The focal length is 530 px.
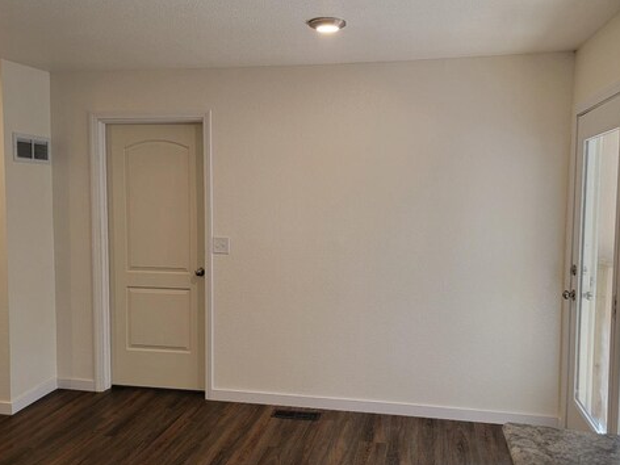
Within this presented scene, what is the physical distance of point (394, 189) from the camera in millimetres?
3557

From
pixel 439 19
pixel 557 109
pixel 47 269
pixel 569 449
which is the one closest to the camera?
pixel 569 449

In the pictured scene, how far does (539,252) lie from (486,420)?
3.86 ft

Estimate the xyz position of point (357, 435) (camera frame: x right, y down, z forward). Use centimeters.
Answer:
(30, 129, 333)

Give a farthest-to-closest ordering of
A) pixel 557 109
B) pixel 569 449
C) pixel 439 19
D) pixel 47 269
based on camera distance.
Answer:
pixel 47 269 > pixel 557 109 > pixel 439 19 > pixel 569 449

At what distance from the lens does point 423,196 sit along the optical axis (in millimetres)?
3528

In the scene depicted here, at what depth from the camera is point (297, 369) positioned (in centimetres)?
377

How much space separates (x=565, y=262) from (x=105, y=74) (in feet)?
11.2

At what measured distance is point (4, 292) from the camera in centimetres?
357

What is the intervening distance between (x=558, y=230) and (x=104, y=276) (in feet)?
10.6

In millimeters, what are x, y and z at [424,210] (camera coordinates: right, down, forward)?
(770, -145, 3534)

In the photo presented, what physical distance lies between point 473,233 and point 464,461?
1.41 meters

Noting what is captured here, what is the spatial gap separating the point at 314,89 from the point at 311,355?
6.09 ft

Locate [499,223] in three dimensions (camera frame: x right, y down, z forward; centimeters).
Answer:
(124, -6, 346)

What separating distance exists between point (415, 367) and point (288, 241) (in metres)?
1.24

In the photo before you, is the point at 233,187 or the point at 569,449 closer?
the point at 569,449

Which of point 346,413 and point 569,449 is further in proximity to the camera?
point 346,413

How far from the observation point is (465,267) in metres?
3.52

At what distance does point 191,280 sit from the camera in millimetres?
3949

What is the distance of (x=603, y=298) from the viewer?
2.70 metres

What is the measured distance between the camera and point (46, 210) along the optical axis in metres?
3.89

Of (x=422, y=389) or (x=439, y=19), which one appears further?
(x=422, y=389)

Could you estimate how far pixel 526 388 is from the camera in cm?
350
